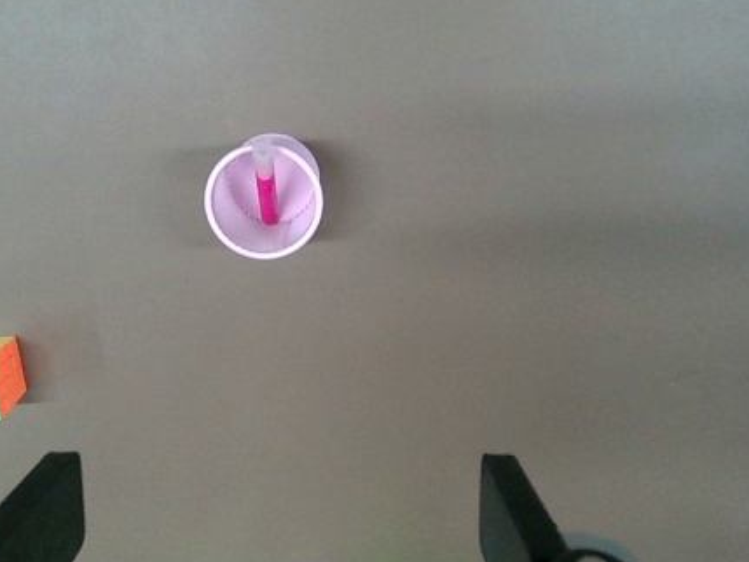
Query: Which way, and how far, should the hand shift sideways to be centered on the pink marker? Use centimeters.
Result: left by 3.6
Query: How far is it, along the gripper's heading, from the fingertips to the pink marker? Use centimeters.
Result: 34.2
